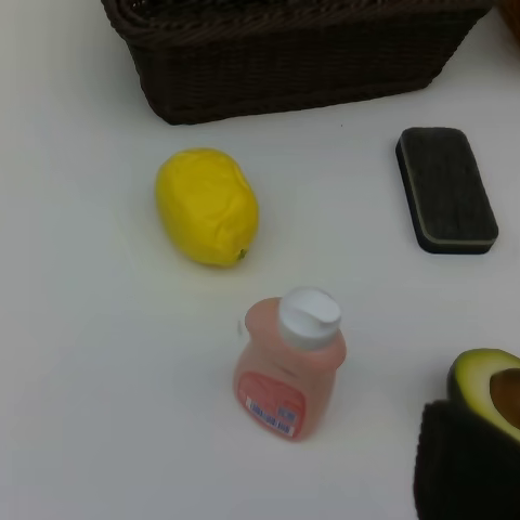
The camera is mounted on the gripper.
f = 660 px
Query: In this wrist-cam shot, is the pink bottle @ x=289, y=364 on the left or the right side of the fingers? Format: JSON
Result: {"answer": "right"}
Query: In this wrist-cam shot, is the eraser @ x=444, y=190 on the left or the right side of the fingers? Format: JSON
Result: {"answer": "right"}
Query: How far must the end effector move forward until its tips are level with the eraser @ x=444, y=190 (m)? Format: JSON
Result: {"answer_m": 0.341}
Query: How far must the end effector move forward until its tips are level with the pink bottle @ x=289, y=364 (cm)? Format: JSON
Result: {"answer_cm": 18.3}
